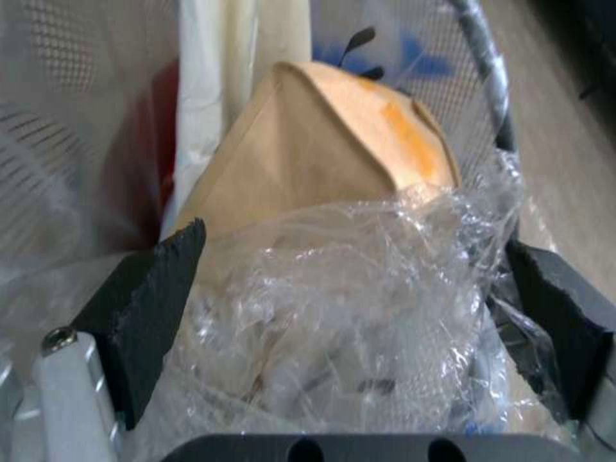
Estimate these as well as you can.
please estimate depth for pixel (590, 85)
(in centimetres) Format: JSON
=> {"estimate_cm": 170.7}
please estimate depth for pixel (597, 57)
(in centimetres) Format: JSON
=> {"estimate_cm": 167.0}
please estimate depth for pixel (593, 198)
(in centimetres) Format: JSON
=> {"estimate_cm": 124.6}
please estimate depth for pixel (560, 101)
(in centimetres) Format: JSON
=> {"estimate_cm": 149.7}
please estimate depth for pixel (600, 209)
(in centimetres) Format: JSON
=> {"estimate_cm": 123.2}
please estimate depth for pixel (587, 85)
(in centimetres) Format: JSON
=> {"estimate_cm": 172.1}
